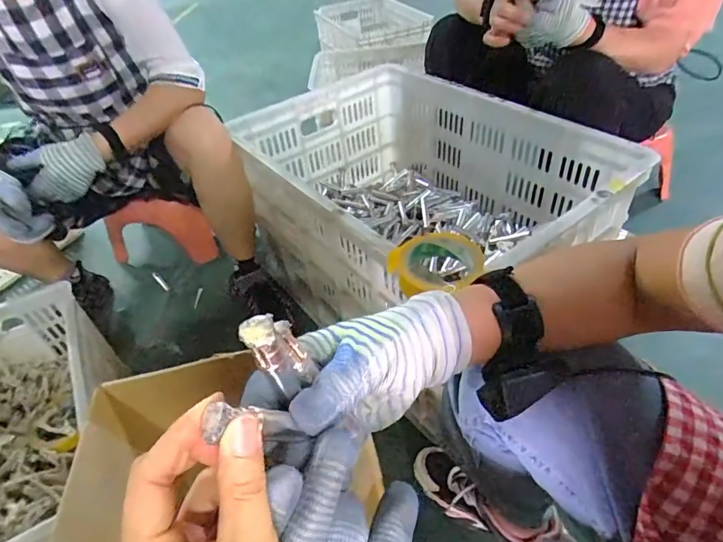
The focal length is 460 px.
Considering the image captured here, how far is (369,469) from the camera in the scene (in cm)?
40.7

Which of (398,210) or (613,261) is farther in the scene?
(398,210)

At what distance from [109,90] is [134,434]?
687 millimetres

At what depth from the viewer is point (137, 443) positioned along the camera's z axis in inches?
20.82

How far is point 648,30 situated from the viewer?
0.806m

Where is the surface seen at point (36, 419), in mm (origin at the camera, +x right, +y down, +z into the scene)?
(-542, 247, 761)

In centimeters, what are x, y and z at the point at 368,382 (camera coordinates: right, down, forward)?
(0.4, 6.1, 25.2)

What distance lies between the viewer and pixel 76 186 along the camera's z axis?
0.778 metres

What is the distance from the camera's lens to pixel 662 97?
3.074 feet

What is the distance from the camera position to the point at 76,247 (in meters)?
1.321

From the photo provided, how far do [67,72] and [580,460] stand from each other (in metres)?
0.976

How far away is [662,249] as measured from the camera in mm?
370

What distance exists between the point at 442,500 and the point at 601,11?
35.46 inches

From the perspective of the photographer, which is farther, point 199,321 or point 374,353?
point 199,321

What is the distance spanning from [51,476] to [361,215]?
2.391ft

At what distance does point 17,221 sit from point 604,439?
2.493ft

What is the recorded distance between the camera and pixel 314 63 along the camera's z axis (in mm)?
1518

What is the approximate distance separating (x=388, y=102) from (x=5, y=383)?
961 millimetres

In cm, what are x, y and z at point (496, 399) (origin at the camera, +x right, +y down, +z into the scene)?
(9.9, 9.4, 33.3)

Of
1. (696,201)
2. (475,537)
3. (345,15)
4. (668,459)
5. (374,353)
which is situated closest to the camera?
(374,353)

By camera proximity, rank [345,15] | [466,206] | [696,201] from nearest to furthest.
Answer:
[466,206], [696,201], [345,15]

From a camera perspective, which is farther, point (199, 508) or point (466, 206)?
point (466, 206)

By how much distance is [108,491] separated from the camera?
1.490ft
